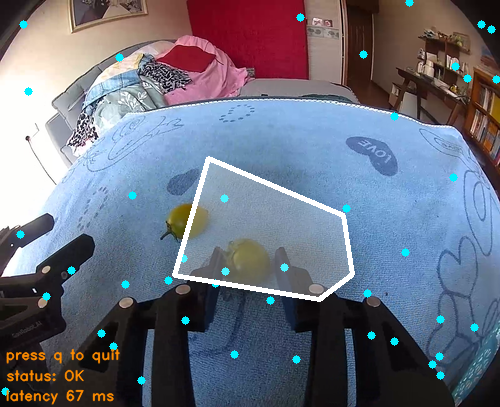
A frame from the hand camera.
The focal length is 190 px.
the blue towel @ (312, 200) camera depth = 15.5 centimetres.
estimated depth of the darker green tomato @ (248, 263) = 10.6 centimetres.
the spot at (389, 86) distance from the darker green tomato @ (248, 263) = 430.8 centimetres.
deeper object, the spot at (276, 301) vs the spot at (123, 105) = The spot at (123, 105).
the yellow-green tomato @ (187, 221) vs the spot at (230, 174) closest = The yellow-green tomato @ (187, 221).
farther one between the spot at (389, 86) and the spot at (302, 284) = The spot at (389, 86).
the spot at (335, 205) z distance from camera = 14.9 centimetres.
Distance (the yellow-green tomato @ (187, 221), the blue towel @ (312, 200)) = 10.1 centimetres.
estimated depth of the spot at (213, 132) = 24.8 centimetres.
